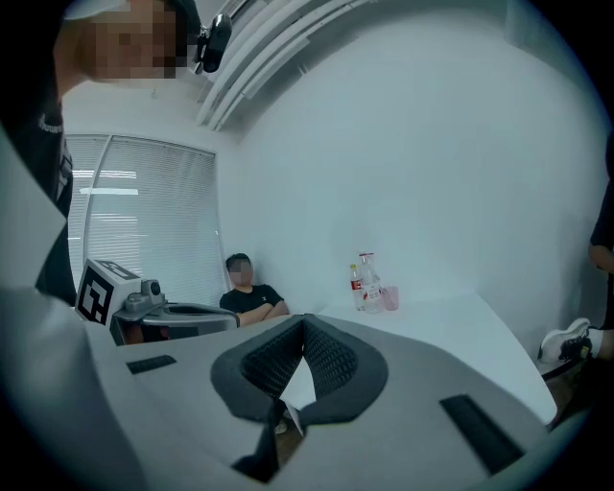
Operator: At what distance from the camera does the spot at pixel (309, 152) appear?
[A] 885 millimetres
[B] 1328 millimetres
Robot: [A] 885 millimetres
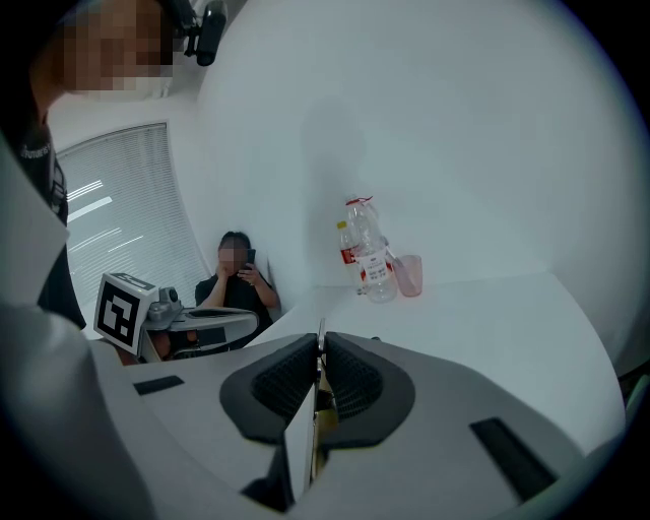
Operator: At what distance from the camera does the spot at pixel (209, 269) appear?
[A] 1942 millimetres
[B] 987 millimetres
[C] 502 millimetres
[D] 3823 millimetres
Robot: [B] 987 millimetres
